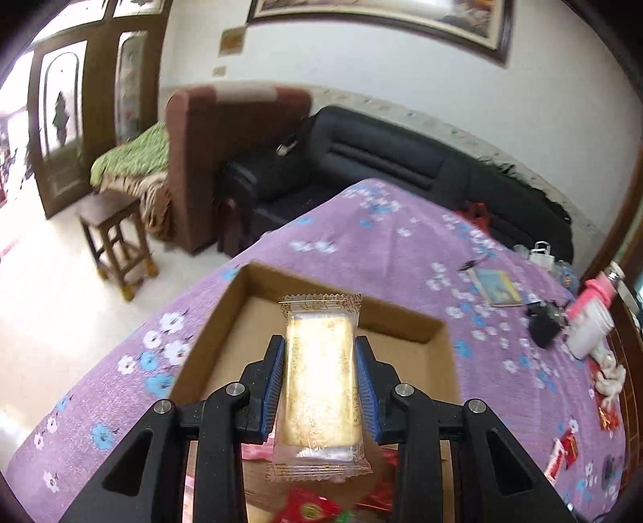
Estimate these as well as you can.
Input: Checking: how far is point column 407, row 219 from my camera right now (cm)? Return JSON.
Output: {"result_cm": 45.2}
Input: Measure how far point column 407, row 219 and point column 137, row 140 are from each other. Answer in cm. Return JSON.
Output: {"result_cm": 250.1}
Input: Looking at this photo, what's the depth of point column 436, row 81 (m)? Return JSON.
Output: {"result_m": 1.013}
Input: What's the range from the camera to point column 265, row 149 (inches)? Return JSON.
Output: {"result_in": 48.8}
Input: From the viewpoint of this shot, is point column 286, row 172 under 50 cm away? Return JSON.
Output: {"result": false}
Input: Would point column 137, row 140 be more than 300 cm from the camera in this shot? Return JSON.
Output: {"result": false}
